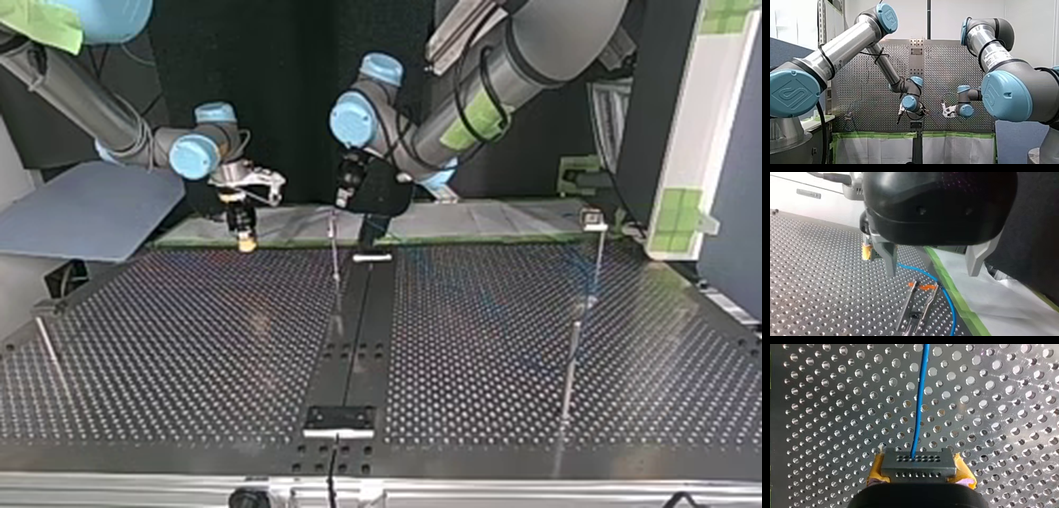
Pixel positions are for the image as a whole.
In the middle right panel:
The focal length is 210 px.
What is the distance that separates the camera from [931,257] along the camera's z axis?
764mm

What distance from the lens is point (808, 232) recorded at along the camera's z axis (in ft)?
2.06

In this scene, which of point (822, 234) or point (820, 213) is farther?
point (820, 213)

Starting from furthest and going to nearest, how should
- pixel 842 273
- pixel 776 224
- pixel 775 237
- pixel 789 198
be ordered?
pixel 789 198
pixel 776 224
pixel 775 237
pixel 842 273

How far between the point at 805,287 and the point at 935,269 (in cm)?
39.2

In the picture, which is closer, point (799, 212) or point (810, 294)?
point (810, 294)

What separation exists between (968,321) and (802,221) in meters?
0.61

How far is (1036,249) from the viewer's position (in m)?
0.76

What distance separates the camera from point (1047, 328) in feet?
1.87

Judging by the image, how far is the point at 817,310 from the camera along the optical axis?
35.7cm

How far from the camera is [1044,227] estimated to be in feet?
2.38

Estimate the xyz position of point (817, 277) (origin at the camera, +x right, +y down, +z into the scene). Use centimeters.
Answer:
(-21.0, 3.6, 44.0)

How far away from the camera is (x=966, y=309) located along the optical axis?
509 mm

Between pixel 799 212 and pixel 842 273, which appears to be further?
pixel 799 212

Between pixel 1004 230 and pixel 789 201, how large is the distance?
812 millimetres

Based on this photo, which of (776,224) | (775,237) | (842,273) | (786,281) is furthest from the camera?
(776,224)

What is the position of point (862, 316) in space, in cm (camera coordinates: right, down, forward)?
(-9.9, 10.1, 37.7)

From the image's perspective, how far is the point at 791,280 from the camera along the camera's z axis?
0.41 meters

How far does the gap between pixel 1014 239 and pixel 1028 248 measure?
61 millimetres

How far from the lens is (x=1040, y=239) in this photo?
74.1 centimetres

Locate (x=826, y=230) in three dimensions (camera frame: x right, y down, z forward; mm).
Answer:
(-299, -99, 687)

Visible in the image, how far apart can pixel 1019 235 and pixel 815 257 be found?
0.70 m

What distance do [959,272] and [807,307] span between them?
0.50m
